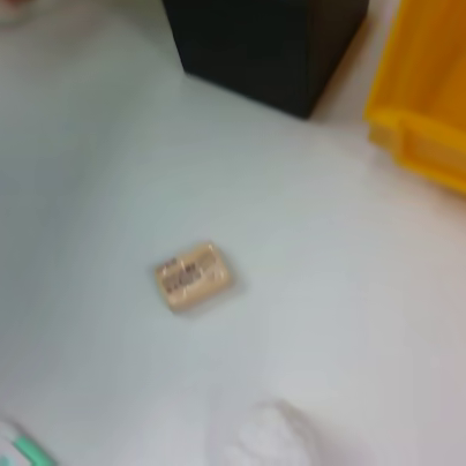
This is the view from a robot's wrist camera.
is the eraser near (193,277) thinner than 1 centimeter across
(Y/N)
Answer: N
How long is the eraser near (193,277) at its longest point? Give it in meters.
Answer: 0.034
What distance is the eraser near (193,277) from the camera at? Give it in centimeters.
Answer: 31.7
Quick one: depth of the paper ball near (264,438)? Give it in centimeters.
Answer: 28.9
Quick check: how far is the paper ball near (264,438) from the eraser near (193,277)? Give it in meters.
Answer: 0.074
